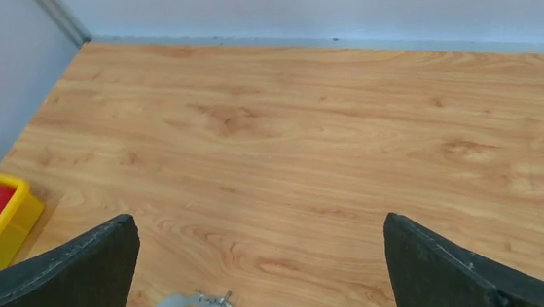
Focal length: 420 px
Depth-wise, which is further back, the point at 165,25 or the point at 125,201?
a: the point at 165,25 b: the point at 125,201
a
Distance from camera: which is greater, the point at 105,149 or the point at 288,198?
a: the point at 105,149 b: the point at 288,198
a
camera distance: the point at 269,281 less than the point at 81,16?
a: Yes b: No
a
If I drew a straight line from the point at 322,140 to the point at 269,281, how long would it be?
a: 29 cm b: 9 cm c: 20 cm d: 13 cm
c
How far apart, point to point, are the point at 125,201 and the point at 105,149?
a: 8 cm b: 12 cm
b
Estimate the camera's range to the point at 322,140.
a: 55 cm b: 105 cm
a
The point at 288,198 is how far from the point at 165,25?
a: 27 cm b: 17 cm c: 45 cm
c
